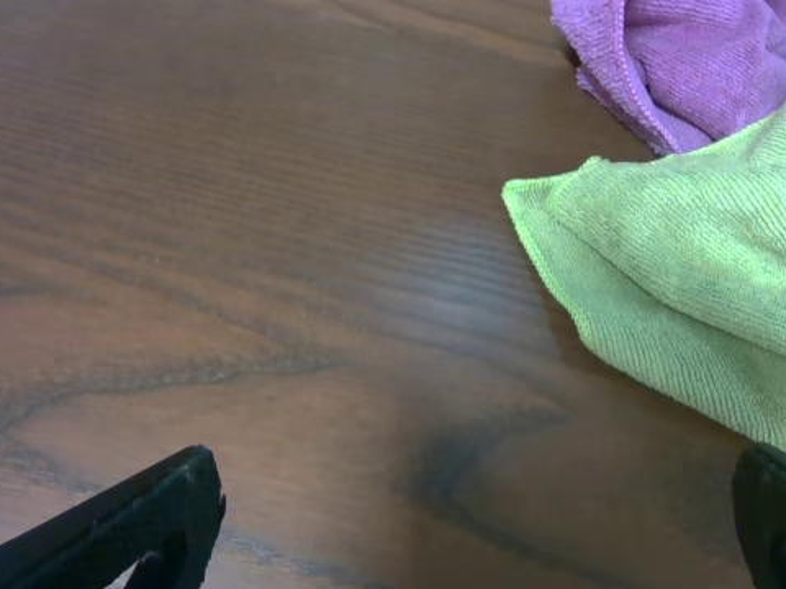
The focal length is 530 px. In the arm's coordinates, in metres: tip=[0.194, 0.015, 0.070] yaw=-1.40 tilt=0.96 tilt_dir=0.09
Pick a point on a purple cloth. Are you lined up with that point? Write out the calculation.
Purple cloth: pixel (693, 66)
Going straight down, the gripper lands at: (437, 534)
Gap right in the picture ~ 0.106 m
Gap up in the picture ~ 0.191 m
Picture right, in the arm's axes = (cos(yaw), sin(yaw)) = (cos(-1.40), sin(-1.40)) = (0.170, -0.985)
Picture up, in the arm's axes = (-sin(yaw), cos(yaw)) = (0.985, 0.170)
Move = gap right * picture right + gap up * picture up = 0.106 * (0.170, -0.985) + 0.191 * (0.985, 0.170) = (0.206, -0.072) m
Target = tip + move = (0.194, 0.015) + (0.206, -0.072) = (0.400, -0.057) m
Length of the move = sqrt(0.206**2 + (-0.072)**2) = 0.218 m
Lined up (within 0.02 m)? 0.218 >= 0.02, so no
